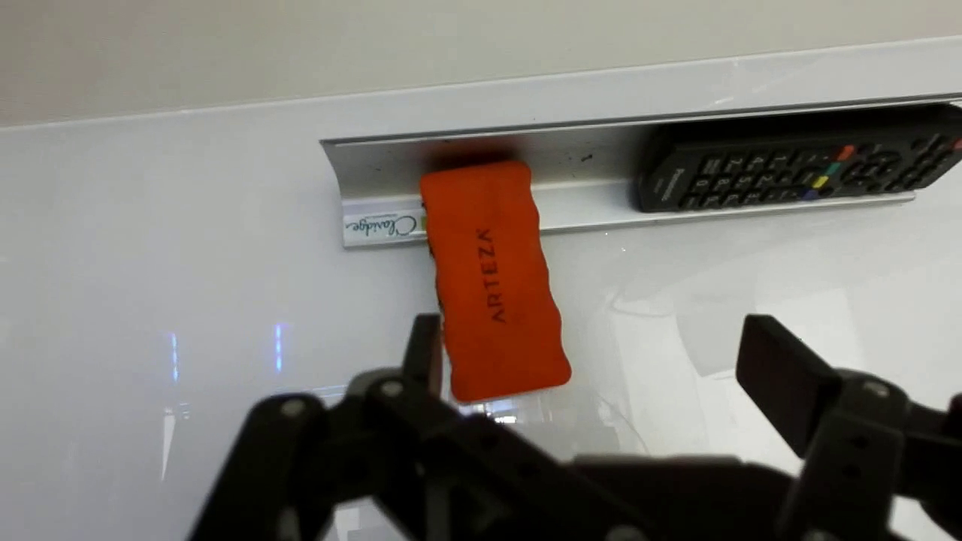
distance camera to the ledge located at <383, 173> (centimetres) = 27
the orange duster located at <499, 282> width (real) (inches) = 2
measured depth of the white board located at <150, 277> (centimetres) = 29
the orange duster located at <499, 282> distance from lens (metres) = 0.26
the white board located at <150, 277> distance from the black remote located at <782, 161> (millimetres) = 317
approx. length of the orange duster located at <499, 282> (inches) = 4
